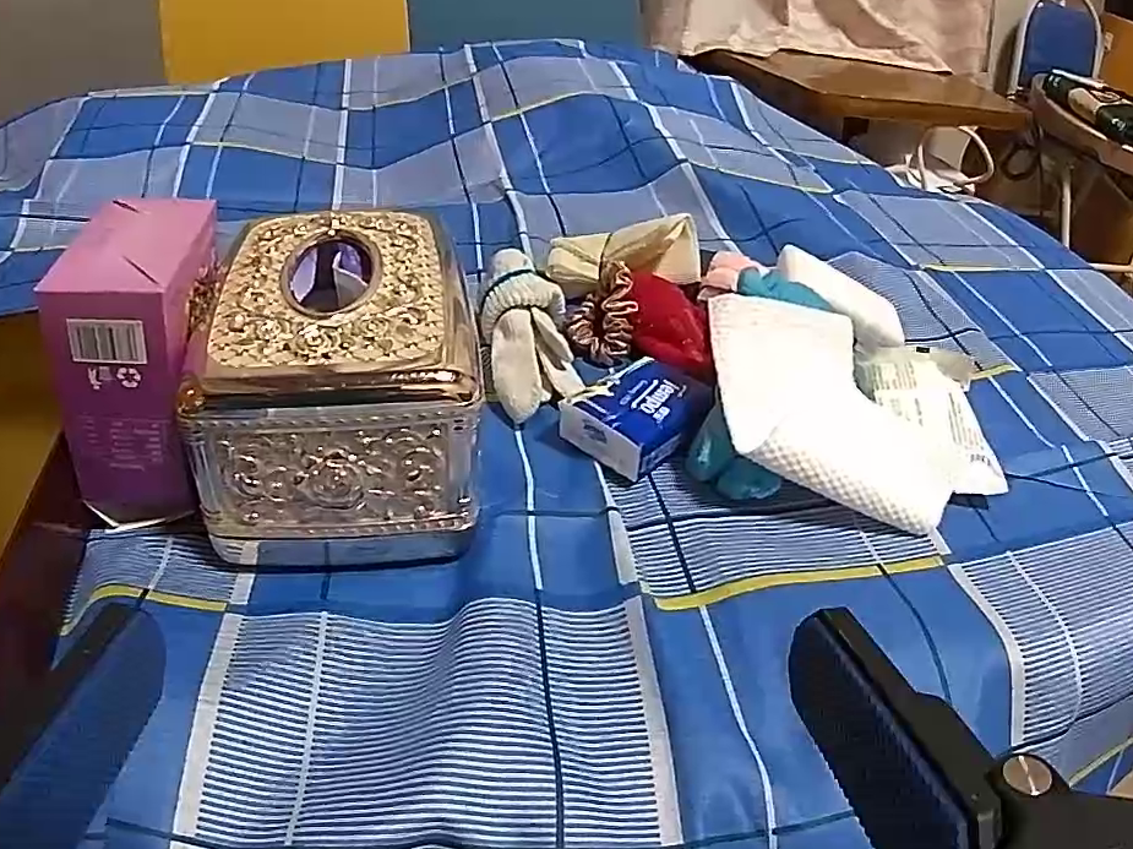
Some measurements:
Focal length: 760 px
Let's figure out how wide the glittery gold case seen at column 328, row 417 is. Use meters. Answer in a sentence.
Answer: Side to side, the width of the glittery gold case seen at column 328, row 417 is about 0.116 m.
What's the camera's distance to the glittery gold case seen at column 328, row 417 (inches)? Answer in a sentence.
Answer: The glittery gold case seen at column 328, row 417 has a depth from the camera of 10.9 in.
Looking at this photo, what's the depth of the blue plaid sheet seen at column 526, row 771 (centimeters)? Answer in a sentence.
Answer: The camera is separated from the blue plaid sheet seen at column 526, row 771 by 23.6 cm.
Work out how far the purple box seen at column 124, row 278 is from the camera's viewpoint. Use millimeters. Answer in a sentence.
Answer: The camera sees the purple box seen at column 124, row 278 at a depth of 278 mm.
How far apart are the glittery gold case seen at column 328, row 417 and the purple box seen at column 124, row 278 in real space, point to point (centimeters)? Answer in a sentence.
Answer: Measured point to point, the glittery gold case seen at column 328, row 417 and the purple box seen at column 124, row 278 are 10.2 cm apart.
